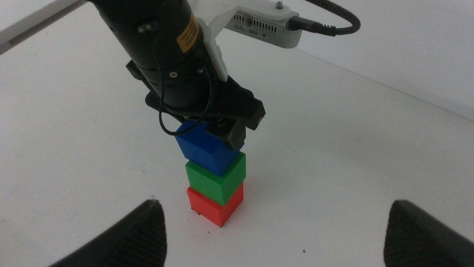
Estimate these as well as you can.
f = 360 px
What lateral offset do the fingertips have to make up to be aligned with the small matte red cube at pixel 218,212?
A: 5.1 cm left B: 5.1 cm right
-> A
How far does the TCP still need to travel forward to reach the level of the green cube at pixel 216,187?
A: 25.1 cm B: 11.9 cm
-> A
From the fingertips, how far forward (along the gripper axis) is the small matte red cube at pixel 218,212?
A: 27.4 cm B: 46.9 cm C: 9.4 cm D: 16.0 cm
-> A
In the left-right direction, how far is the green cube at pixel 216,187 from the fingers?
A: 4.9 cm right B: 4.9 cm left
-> B
